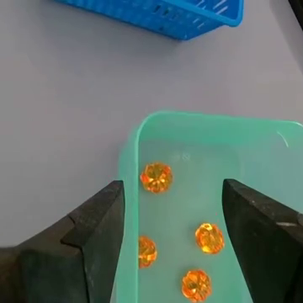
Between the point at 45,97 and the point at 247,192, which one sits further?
the point at 45,97

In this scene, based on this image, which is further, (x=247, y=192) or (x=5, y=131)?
(x=5, y=131)

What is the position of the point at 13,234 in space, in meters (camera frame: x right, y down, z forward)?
(-0.089, 0.053, 0.174)

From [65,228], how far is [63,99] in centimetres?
14.3

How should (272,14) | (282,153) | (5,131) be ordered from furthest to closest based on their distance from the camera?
(272,14), (282,153), (5,131)

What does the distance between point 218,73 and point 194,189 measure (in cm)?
10.3

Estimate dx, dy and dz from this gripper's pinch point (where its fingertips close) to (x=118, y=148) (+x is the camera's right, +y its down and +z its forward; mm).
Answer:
(-33, -21, 93)

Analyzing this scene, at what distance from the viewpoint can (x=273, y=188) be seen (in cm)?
20.9

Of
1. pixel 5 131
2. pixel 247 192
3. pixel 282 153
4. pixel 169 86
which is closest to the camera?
pixel 247 192

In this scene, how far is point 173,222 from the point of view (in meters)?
0.21

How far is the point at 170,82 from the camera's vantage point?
22.2 centimetres

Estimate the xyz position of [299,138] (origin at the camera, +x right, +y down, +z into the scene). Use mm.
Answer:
(99, -9, 183)

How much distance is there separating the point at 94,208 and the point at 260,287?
0.174ft

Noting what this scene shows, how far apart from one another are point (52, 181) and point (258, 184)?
15.9cm

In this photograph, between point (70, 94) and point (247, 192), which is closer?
point (247, 192)

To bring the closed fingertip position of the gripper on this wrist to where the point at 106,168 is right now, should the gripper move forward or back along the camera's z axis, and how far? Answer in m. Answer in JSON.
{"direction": "forward", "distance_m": 0.089}

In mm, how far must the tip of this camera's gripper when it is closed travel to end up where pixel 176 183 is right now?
105

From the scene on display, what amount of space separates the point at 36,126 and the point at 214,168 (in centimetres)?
14.1

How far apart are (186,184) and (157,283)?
0.252ft

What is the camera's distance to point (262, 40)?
0.848 feet

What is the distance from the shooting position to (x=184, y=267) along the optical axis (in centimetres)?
20.9

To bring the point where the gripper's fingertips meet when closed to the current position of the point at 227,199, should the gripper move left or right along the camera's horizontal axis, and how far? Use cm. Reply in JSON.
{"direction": "right", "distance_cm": 1.9}

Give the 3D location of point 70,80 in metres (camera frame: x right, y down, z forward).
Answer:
(-0.058, -0.051, 0.195)

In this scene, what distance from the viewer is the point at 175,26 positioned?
0.20m

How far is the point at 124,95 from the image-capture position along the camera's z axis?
20.8cm

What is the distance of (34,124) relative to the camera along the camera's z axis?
18.4 cm

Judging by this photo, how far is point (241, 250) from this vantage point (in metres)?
0.09
